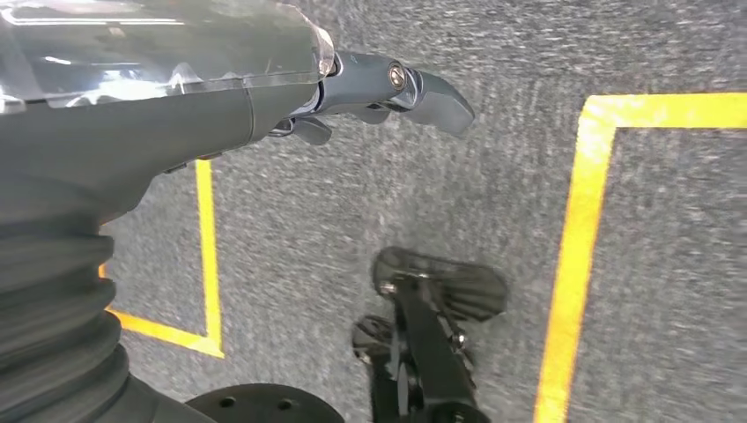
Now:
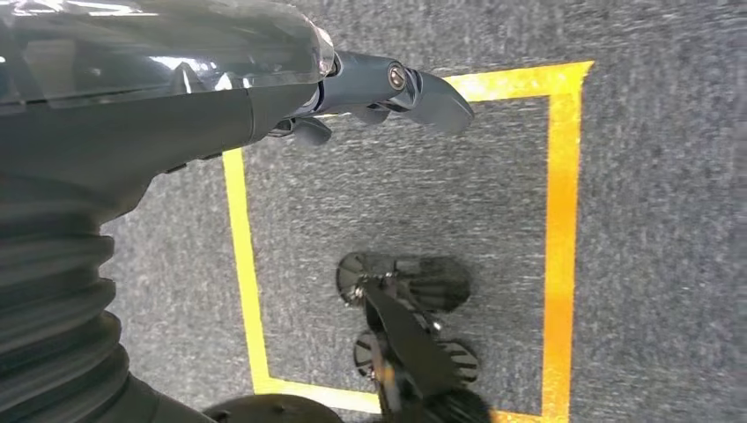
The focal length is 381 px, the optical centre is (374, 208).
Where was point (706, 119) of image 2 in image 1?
out of view
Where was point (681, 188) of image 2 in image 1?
out of view
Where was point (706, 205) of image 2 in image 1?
out of view
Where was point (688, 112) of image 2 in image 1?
out of view
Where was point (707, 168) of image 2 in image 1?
out of view
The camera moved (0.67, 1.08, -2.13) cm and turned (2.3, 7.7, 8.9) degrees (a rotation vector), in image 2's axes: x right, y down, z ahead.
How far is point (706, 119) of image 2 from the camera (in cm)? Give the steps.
Same point in image 1: out of view, so can't triangulate
Depth ≈ 23.9 cm
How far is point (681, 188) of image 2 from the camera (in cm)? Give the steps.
Same point in image 1: out of view, so can't triangulate
Depth ≈ 24.6 cm
